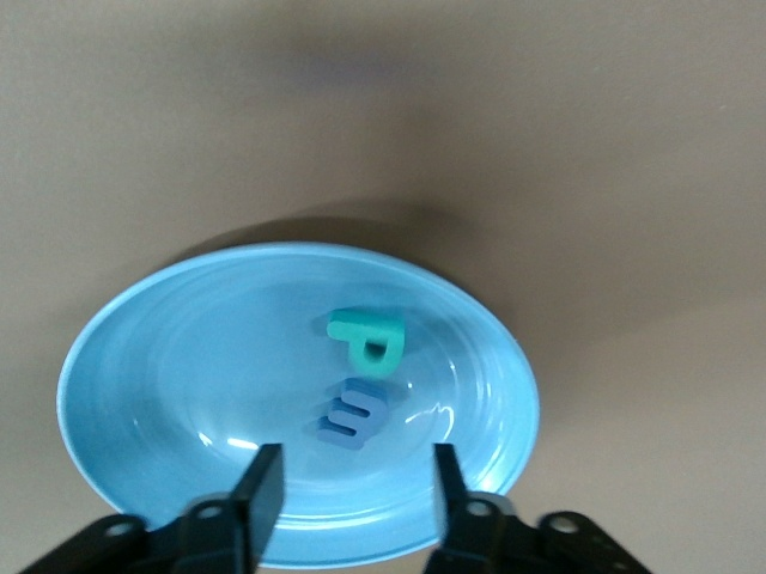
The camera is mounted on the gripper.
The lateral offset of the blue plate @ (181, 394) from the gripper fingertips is 8 centimeters left.
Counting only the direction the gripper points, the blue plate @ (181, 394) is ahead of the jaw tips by 4 centimeters.
